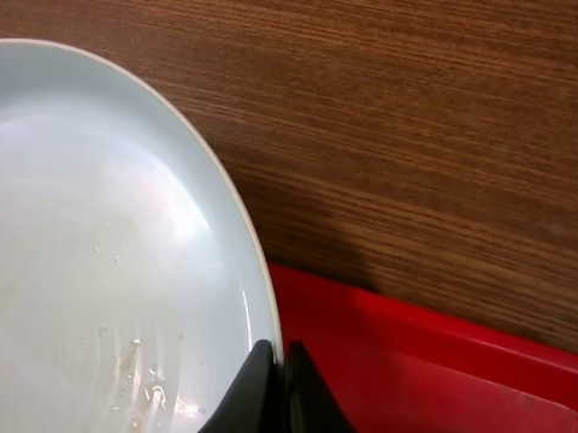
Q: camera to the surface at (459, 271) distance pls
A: roughly 131 mm
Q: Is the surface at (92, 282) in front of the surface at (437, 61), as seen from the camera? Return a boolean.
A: true
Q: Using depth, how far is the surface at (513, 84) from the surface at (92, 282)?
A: roughly 159 mm
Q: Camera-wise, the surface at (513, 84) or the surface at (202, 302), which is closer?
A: the surface at (202, 302)
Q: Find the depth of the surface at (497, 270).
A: roughly 130 mm
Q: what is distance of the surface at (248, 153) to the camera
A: roughly 148 mm
